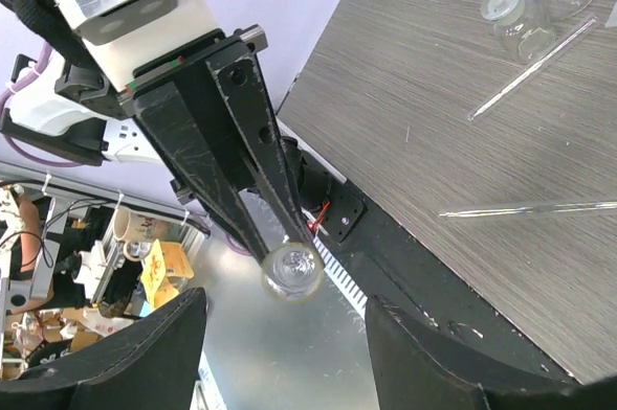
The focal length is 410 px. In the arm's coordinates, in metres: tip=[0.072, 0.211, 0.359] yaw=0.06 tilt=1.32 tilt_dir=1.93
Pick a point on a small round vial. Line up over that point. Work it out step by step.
Small round vial: at (293, 269)
Where the gripper would land: (579, 348)
Error right in the image ≈ -0.036 m
Error up in the image ≈ 0.025 m
Image right, in the arm's axes = (cos(yaw), sin(yaw)) = (cos(0.06), sin(0.06)) = (0.998, 0.060)
Image up, in the arm's axes = (-sin(yaw), cos(yaw)) = (-0.060, 0.998)
Move = error right * image right + error up * image up = -0.036 * (0.998, 0.060) + 0.025 * (-0.060, 0.998) = (-0.037, 0.023) m
Goal = tip + move = (0.072, 0.211) + (-0.037, 0.023) = (0.035, 0.234) m
Length of the move = sqrt((-0.037)^2 + 0.023^2) = 0.044 m
Lined up already (within 0.02 m)? 0.044 >= 0.02, so no
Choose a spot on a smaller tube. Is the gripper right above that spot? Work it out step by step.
Smaller tube: at (526, 209)
Where the gripper would land: (579, 348)
Error right in the image ≈ -0.021 m
Error up in the image ≈ 0.143 m
Image right, in the arm's axes = (cos(yaw), sin(yaw)) = (cos(0.06), sin(0.06)) = (0.998, 0.060)
Image up, in the arm's axes = (-sin(yaw), cos(yaw)) = (-0.060, 0.998)
Move = error right * image right + error up * image up = -0.021 * (0.998, 0.060) + 0.143 * (-0.060, 0.998) = (-0.030, 0.141) m
Goal = tip + move = (0.072, 0.211) + (-0.030, 0.141) = (0.042, 0.352) m
Length of the move = sqrt((-0.030)^2 + 0.141^2) = 0.144 m
Lined up (within 0.02 m)? 0.144 >= 0.02, so no
